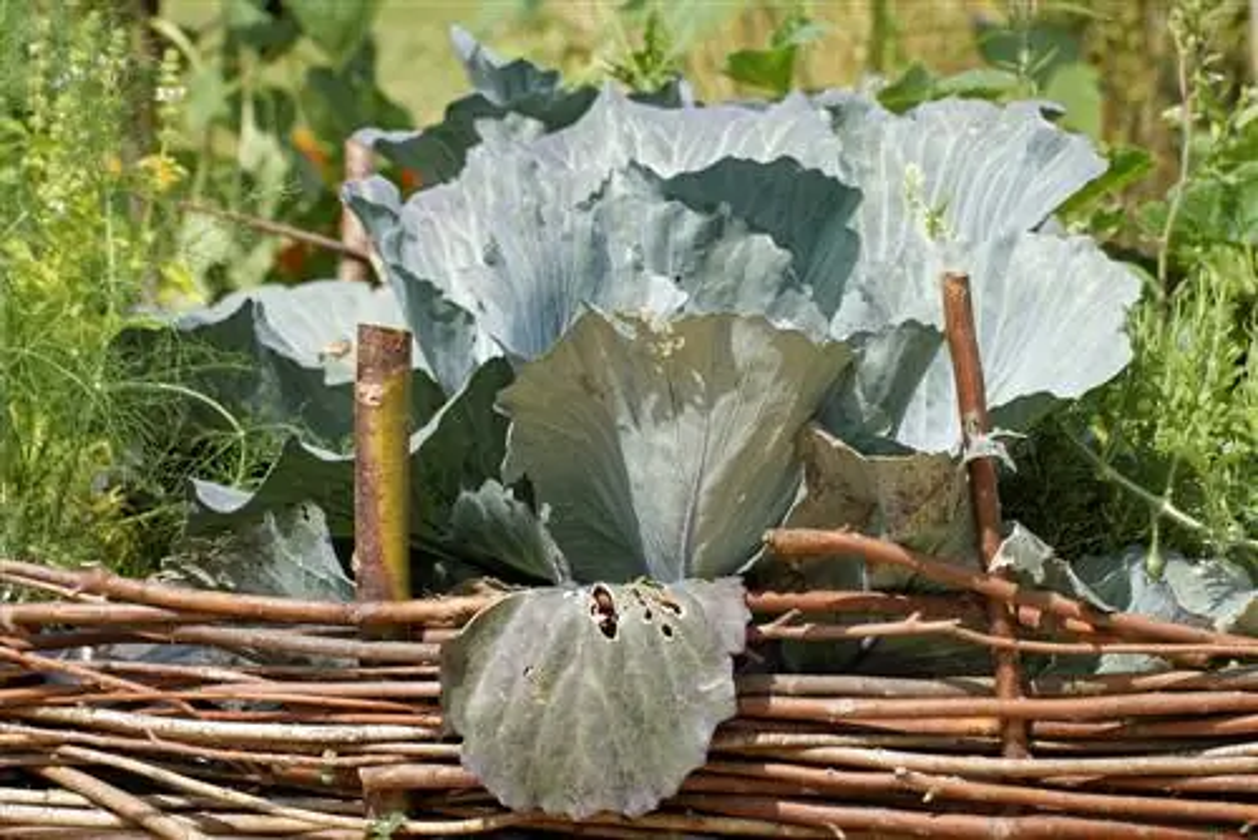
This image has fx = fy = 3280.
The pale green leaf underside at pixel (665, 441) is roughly 0.27 m across.
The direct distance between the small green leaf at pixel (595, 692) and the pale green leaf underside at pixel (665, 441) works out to 0.21 m.
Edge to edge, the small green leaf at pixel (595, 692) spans 0.22 m.
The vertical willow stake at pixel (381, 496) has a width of 0.04 m.
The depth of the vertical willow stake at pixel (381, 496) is 2.44 m.
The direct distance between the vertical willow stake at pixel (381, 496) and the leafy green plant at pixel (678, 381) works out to 0.24 m.
